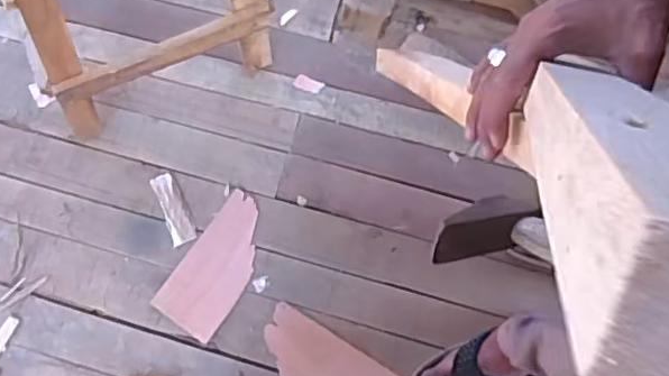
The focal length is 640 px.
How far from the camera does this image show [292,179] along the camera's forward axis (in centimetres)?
113.0

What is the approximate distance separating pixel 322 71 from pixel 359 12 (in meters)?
0.122

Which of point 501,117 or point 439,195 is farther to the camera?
point 439,195

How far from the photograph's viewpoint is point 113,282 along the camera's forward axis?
1.046 metres

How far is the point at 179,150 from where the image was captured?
1125mm

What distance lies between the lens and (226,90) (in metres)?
1.168

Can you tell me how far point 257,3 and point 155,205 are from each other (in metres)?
0.386

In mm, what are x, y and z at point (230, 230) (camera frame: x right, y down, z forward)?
(-179, 73, 1085)

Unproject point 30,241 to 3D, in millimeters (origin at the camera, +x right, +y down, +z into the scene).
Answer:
(-524, 94, 1047)

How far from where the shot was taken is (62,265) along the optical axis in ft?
3.424

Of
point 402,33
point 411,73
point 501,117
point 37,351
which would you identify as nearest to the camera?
point 501,117

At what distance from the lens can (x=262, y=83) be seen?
1177mm

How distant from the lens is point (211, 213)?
1.093 metres

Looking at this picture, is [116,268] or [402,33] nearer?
[116,268]

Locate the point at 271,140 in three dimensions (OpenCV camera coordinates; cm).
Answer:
(-11.6, -8.4, 114.4)

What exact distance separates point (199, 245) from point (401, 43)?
53.8 centimetres

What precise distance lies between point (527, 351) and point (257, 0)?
2.125ft

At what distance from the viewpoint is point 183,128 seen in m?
1.138

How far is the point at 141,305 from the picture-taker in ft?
3.415

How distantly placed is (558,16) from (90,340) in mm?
871

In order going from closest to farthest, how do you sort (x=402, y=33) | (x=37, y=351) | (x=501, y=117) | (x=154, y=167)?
(x=501, y=117) < (x=37, y=351) < (x=154, y=167) < (x=402, y=33)

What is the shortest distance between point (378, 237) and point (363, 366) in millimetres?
216

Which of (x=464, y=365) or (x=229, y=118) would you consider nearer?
(x=464, y=365)
